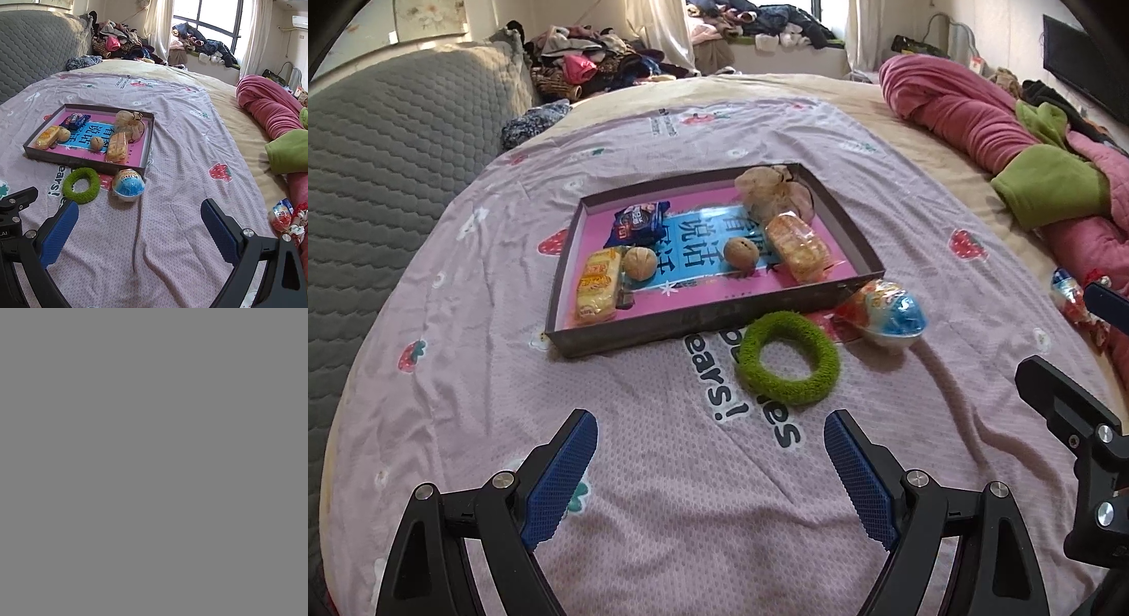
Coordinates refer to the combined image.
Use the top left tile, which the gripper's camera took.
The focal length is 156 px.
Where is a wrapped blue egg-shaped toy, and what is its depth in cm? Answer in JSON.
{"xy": [128, 185], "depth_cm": 23.4}
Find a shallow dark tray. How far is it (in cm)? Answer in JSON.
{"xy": [81, 160], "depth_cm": 29.6}
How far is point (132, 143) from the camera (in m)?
0.384
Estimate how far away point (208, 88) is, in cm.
94.7
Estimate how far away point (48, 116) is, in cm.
45.4
